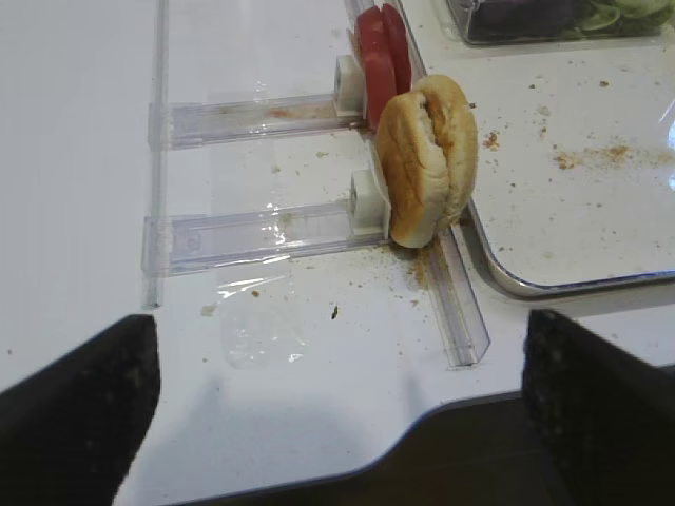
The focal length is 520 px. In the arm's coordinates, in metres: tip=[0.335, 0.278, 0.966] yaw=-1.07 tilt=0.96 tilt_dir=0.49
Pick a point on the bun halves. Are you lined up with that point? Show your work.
Bun halves: pixel (424, 158)
Spot straight below the gripper: (335, 467)
Offset right in the picture: about 0.044 m
Offset up in the picture: about 0.129 m
Picture right, in the arm's axes = (cos(yaw), sin(yaw)) = (cos(-1.07), sin(-1.07)) = (0.480, -0.877)
Picture up, in the arm's axes = (-sin(yaw), cos(yaw)) = (0.877, 0.480)
Move = offset right * picture right + offset up * picture up = 0.044 * (0.480, -0.877) + 0.129 * (0.877, 0.480) = (0.134, 0.023) m
Target = tip + move = (0.335, 0.278) + (0.134, 0.023) = (0.469, 0.301) m
Distance to move = sqrt(0.134^2 + 0.023^2) = 0.136 m
Lined up (within 0.02 m)? 0.136 >= 0.02, so no
